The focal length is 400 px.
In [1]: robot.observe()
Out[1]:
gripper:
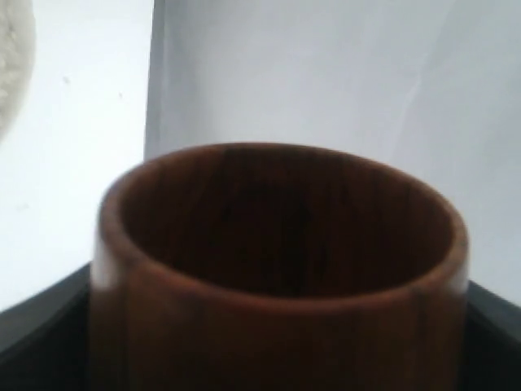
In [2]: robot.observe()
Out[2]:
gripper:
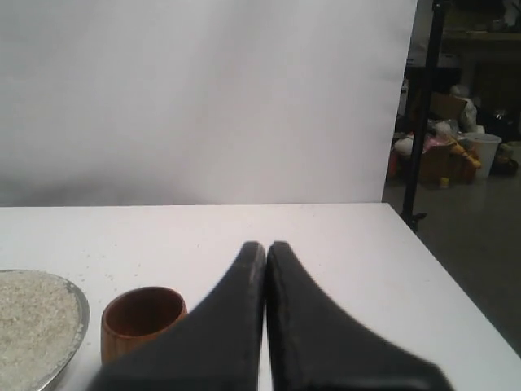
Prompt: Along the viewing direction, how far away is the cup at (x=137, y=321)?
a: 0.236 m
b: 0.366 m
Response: b

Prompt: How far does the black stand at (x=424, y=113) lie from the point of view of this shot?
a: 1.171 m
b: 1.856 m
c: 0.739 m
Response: c

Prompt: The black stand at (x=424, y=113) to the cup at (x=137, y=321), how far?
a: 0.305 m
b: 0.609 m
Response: b

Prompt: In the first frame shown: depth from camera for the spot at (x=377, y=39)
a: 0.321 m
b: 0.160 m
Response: a

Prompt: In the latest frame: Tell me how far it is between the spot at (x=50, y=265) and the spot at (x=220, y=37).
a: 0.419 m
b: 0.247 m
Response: a

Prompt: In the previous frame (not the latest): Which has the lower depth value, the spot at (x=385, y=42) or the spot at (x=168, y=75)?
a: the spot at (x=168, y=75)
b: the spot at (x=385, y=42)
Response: b

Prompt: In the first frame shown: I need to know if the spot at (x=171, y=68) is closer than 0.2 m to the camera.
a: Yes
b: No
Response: b

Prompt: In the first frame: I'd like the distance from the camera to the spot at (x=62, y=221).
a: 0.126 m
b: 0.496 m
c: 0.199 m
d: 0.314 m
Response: d

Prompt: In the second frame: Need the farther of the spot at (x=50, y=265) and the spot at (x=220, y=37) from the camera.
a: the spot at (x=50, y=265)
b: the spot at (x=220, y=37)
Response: b

